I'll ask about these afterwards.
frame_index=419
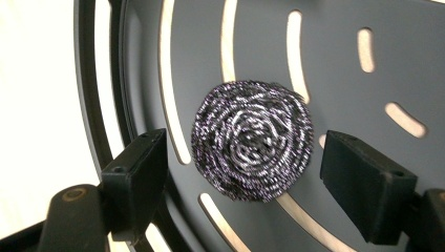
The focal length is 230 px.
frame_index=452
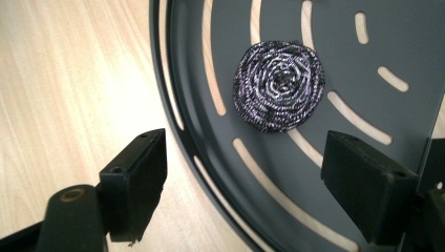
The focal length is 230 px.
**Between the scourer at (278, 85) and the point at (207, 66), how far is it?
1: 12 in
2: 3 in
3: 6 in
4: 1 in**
2

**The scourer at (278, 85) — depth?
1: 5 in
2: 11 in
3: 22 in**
1

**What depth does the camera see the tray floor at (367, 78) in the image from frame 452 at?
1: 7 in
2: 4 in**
1

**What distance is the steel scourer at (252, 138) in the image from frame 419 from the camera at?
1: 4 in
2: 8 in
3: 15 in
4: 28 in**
1

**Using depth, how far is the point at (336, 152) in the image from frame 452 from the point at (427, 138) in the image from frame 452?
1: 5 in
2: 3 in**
1

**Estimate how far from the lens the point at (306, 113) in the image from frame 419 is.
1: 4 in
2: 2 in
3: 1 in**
1

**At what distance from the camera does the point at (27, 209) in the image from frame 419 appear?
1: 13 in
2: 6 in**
2

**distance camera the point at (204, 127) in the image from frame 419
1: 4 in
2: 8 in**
1

